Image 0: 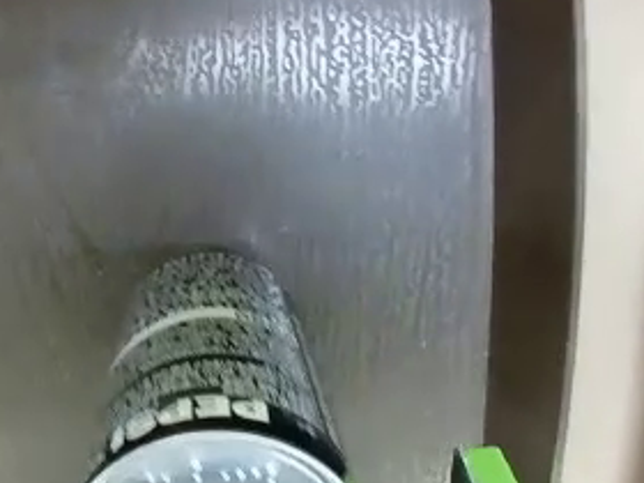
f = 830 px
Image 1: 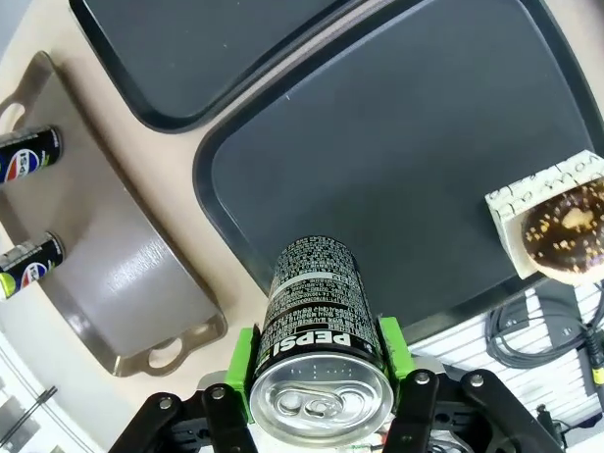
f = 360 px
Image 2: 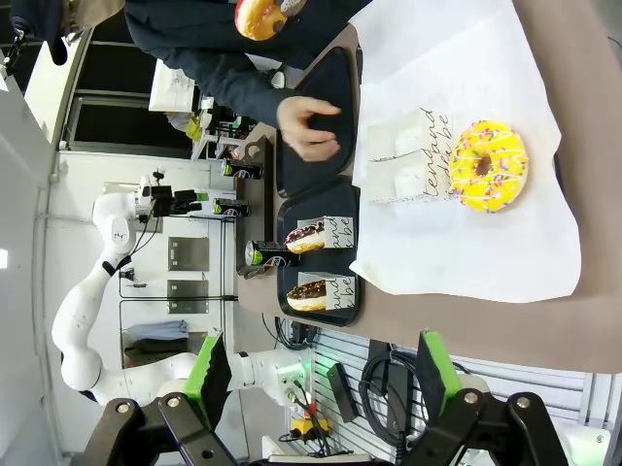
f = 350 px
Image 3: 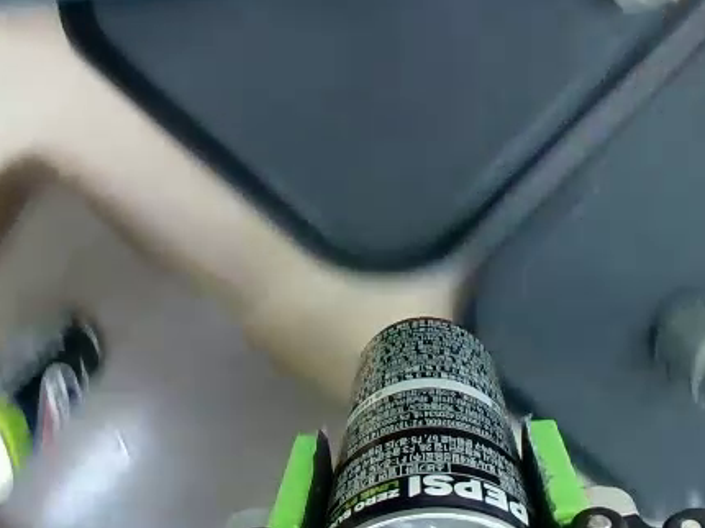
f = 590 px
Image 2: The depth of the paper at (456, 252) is 14.9 inches.
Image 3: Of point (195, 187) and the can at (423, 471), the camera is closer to the can at (423, 471).
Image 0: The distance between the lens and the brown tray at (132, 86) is 8.8 inches.
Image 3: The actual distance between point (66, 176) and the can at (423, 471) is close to 10.3 inches.
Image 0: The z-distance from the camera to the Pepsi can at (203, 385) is 5.6 inches.
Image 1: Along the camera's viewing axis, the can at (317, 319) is 4.6 inches out.
